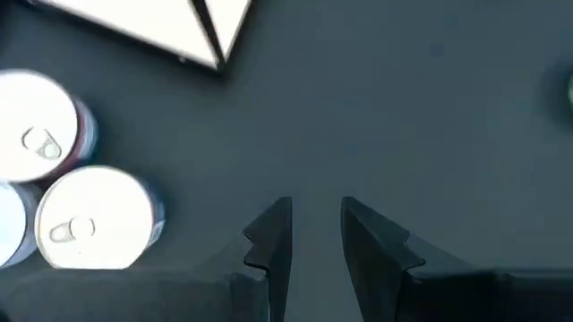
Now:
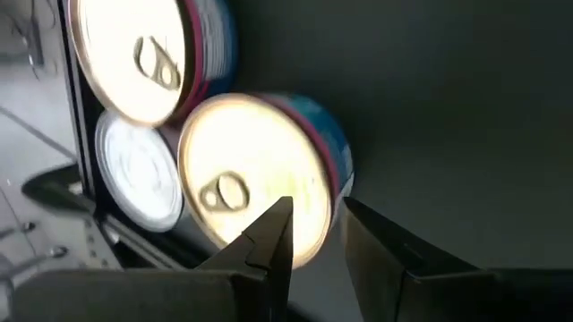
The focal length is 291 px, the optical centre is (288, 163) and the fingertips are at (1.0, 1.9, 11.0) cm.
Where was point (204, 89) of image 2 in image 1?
[73, 163]
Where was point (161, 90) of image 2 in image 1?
[40, 159]
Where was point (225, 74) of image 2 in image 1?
[87, 157]
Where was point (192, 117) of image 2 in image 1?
[63, 177]
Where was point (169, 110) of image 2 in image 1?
[45, 172]
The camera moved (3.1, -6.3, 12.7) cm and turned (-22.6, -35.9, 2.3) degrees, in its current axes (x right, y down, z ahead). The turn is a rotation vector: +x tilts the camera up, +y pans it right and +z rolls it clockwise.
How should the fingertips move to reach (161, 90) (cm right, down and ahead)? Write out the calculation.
Match in image 1: (40, 159)
Lens distortion: small
Corrected for the turn = (40, 159) rotated by (22.6, 35.9, -2.3) degrees = (257, 55)
Shift in x = 257 - 161 = 96 px
Pixels from centre = 257 - 288 = -31 px
Depth = (focal length * move right - pixels from centre * move ahead) / shift = (291 * 3.1 - (-31) * 12.7) / 96 = (902.1 - (-393.7)) / 96 = 1295.8 / 96 = 13.5 cm
Right of the camera = (x - centre x) * depth / focal length = (161 - 288) * 13.5 / 291 = -5.9 cm
Down from the camera = (y - centre y) * depth / focal length = (90 - 163) * 13.5 / 291 = -3.4 cm
From the fingertips = (right, down, depth) - fingertips = (-5.9, -3.4, 13.5) - (1.0, 1.9, 11.0) = (-6.9, -5.3, 2.5) cm
Is that point where the fingertips would close? no
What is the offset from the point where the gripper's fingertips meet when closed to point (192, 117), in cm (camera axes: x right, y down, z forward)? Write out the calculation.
Match in image 1: (63, 177)
Lens distortion: small
Corrected for the turn = (63, 177) rotated by (22.6, 35.9, -2.3) degrees = (274, 69)
Shift in x = 274 - 192 = 82 px
Pixels from centre = 274 - 288 = -14 px
Depth = (focal length * move right - pixels from centre * move ahead) / shift = (291 * 3.1 - (-14) * 12.7) / 82 = (902.1 - (-177.8)) / 82 = 1079.9 / 82 = 13.2 cm
Right of the camera = (x - centre x) * depth / focal length = (192 - 288) * 13.2 / 291 = -4.4 cm
Down from the camera = (y - centre y) * depth / focal length = (117 - 163) * 13.2 / 291 = -2.1 cm
From the fingertips = (right, down, depth) - fingertips = (-4.4, -2.1, 13.2) - (1.0, 1.9, 11.0) = (-5.4, -4.0, 2.2) cm
Is that point where the fingertips would close? no
